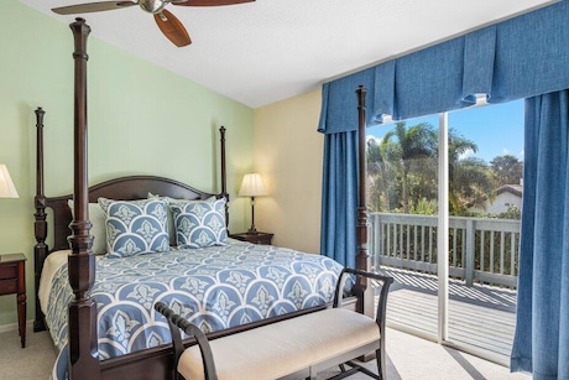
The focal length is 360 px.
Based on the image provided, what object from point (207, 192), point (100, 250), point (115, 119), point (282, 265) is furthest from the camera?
point (207, 192)

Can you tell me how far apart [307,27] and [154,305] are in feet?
7.89

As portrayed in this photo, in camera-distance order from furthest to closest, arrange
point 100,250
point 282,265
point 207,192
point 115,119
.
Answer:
point 207,192
point 115,119
point 100,250
point 282,265

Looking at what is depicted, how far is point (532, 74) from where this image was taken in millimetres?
2556

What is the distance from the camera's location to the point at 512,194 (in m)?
2.93

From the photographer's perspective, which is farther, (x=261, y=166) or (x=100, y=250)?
(x=261, y=166)

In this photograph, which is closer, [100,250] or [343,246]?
[100,250]

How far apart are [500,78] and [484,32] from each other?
36cm

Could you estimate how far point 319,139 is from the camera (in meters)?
4.15

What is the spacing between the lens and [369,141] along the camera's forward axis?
394 centimetres

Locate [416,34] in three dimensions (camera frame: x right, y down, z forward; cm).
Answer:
(102, -122, 296)

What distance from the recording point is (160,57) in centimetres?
394

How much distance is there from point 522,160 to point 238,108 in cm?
325

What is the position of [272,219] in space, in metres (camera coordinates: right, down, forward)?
(-0.17, 0.39, 4.73)

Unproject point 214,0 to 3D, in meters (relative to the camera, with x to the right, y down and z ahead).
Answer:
(-0.40, -1.08, 2.06)

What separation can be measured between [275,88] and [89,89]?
2.03m

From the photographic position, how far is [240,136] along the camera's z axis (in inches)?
192

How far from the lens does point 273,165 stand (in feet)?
15.4

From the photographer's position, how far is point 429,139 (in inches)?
136

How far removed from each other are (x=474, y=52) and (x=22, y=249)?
4.20 metres

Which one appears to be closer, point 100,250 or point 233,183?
point 100,250

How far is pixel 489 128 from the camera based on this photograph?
3.09m

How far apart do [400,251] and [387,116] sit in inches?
52.5
